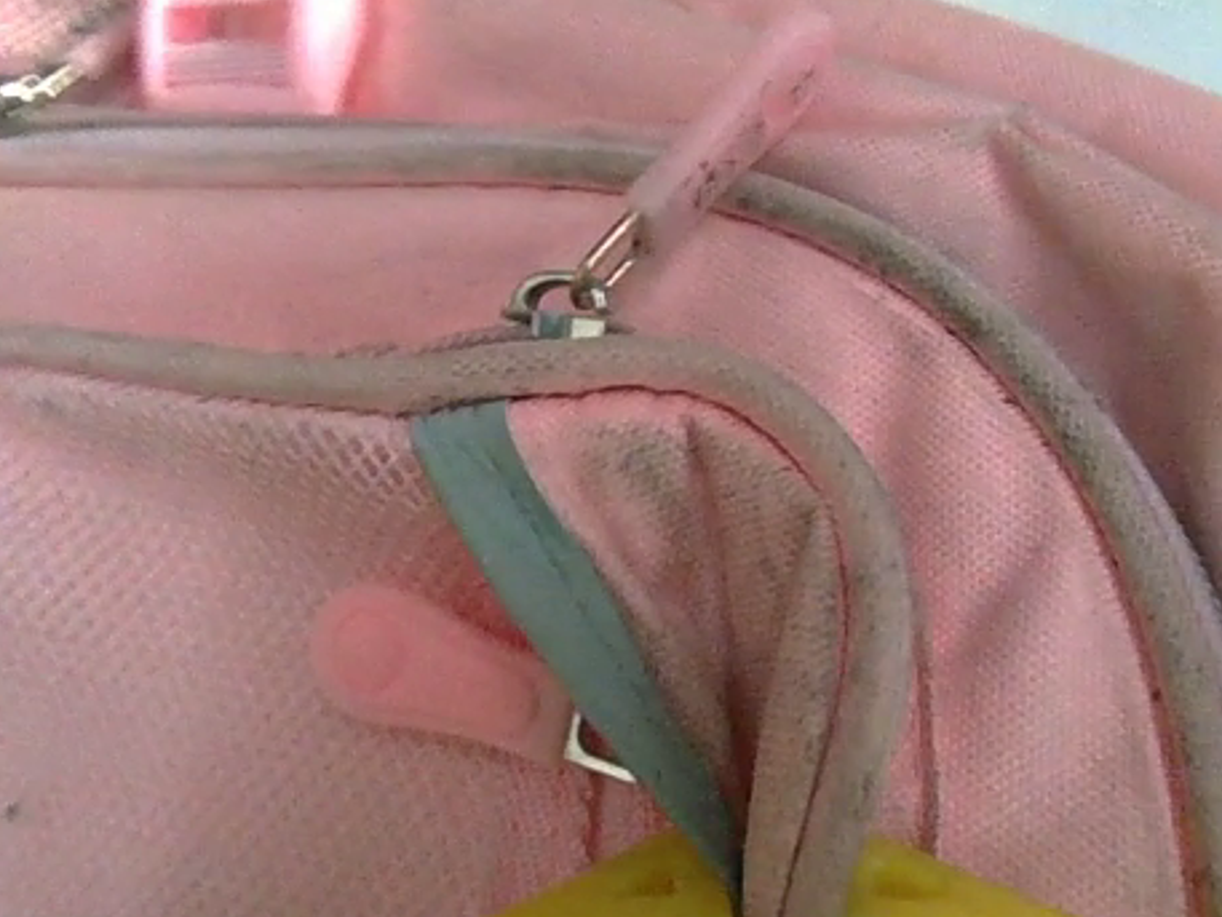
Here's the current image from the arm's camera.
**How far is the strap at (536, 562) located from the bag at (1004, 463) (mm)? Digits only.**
43

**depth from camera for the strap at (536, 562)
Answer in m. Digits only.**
0.093

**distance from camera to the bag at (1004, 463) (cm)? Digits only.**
9.5

